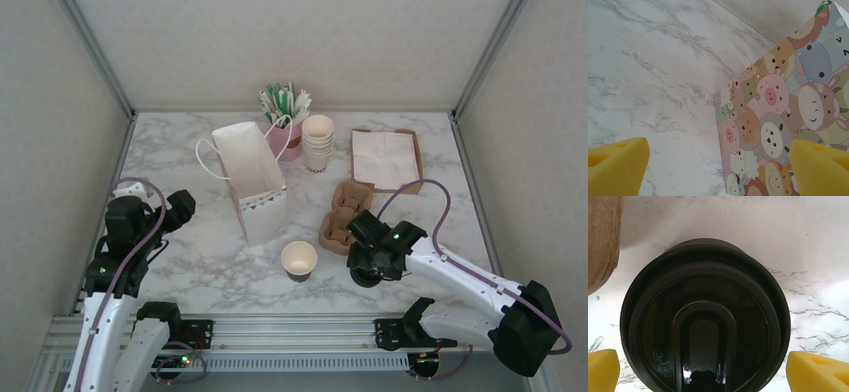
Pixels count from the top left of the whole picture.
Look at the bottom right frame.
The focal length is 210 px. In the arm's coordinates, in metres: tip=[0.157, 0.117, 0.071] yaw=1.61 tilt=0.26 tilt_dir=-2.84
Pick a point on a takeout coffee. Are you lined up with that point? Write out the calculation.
Takeout coffee: at (704, 326)
Where the gripper would land: (703, 355)
Gap right in the picture ≈ 0.001 m
Gap up in the picture ≈ 0.014 m
Picture right, in the arm's axes = (cos(yaw), sin(yaw)) = (cos(1.61), sin(1.61)) = (-0.039, 0.999)
Picture up, in the arm's axes = (-sin(yaw), cos(yaw)) = (-0.999, -0.039)
Move = gap right · picture right + gap up · picture up = 0.001 · (-0.039, 0.999) + 0.014 · (-0.999, -0.039) = (-0.014, 0.000) m
Target = tip + move = (0.157, 0.117) + (-0.014, 0.000) = (0.143, 0.117) m
Length of the move = √((-0.014)² + 0.000²) = 0.014 m
Lined up (within 0.02 m)? 0.014 < 0.02, so yes
